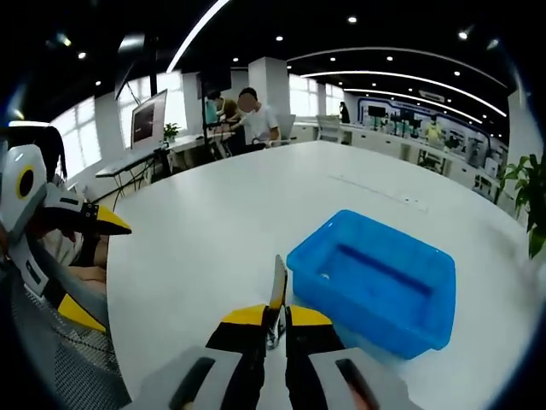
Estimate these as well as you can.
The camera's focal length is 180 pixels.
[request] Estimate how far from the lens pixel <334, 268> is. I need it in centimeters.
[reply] 20.3 centimeters.
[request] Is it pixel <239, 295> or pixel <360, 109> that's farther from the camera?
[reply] Pixel <360, 109>.
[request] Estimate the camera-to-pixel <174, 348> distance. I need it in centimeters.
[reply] 11.9 centimeters.
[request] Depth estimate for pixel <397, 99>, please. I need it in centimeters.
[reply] 378.7 centimeters.
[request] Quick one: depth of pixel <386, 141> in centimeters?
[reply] 188.6 centimeters.
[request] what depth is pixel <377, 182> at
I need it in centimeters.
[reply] 44.8 centimeters.
